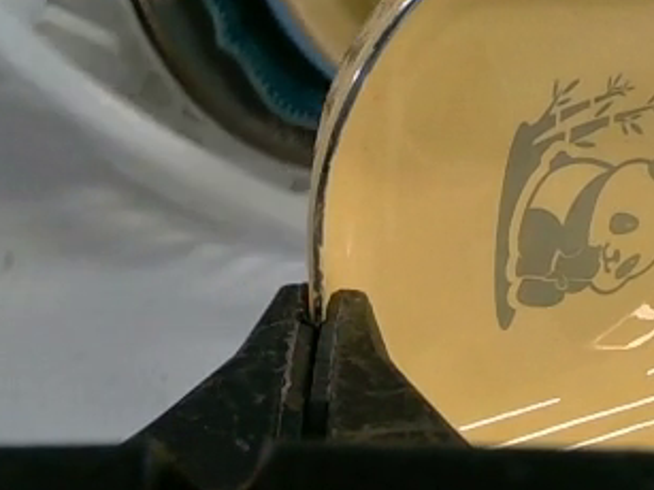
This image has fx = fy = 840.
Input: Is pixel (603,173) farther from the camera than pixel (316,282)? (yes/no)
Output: yes
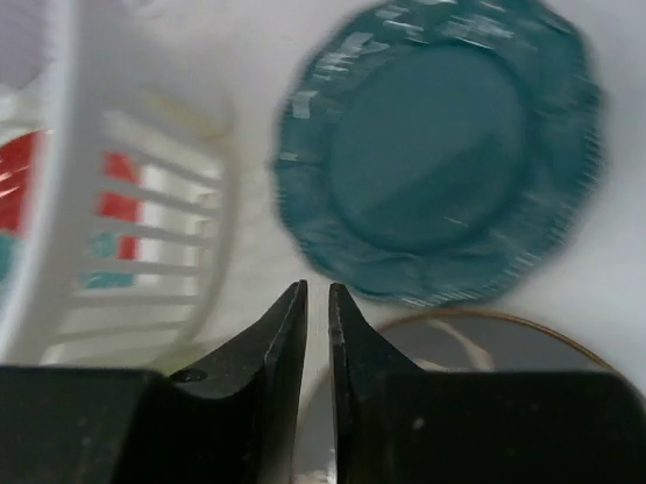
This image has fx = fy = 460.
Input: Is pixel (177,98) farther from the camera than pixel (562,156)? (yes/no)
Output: yes
